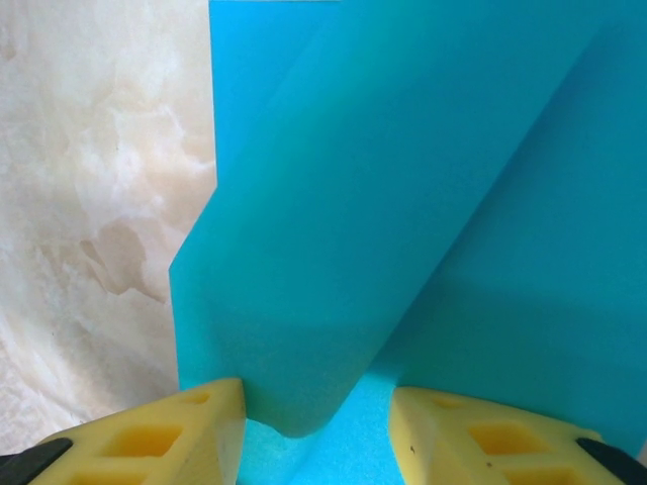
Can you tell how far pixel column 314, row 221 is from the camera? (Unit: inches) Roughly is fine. Estimated at 3 in.
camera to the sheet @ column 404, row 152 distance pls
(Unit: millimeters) Maybe 65 mm.
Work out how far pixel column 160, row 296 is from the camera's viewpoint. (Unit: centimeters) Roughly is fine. Estimated at 13 cm.
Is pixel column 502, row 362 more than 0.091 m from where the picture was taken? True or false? False.
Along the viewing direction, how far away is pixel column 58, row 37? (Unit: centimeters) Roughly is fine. About 11 cm.
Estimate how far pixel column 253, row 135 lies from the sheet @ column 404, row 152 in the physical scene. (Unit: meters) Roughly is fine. Roughly 0.03 m in a straight line.
